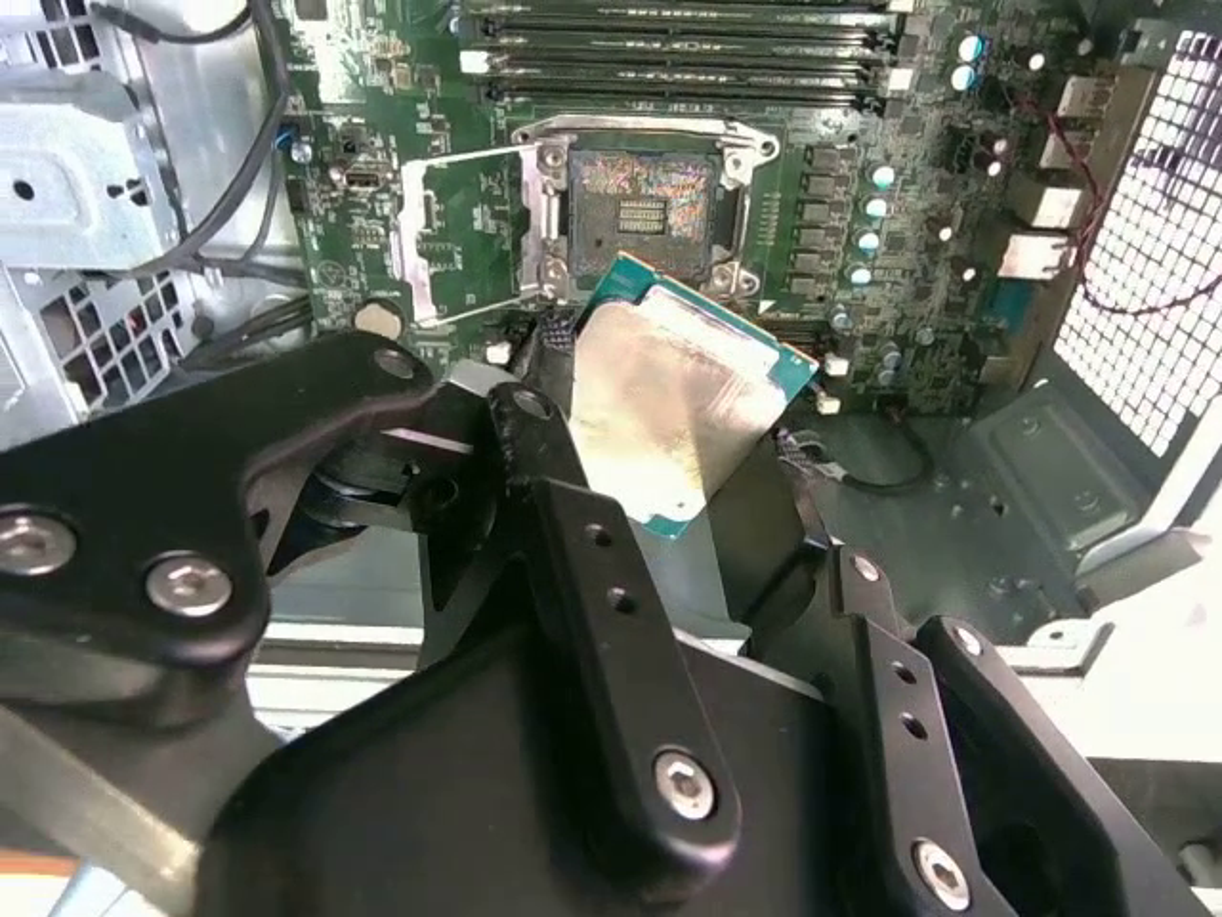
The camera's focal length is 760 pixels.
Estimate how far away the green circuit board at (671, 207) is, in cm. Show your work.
Physical size ≈ 28.5 cm
Edge pixels: (293, 207), (1005, 207)
Apparent size = 1005 - 293 = 712 px
Depth = focal length · physical size / apparent size = 760 · 28.5 / 712 = 30.4 cm
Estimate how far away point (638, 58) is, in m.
0.272
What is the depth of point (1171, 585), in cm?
22.1
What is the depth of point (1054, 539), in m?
0.251
